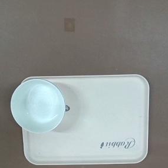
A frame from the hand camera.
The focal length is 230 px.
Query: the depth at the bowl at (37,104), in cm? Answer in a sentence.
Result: Measured from the camera, the bowl at (37,104) is 53.6 cm away.
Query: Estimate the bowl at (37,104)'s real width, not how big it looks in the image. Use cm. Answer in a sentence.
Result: For the bowl at (37,104), the width is 12.0 cm.
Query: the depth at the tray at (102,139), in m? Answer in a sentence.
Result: The tray at (102,139) appears at a camera distance of 0.568 m.
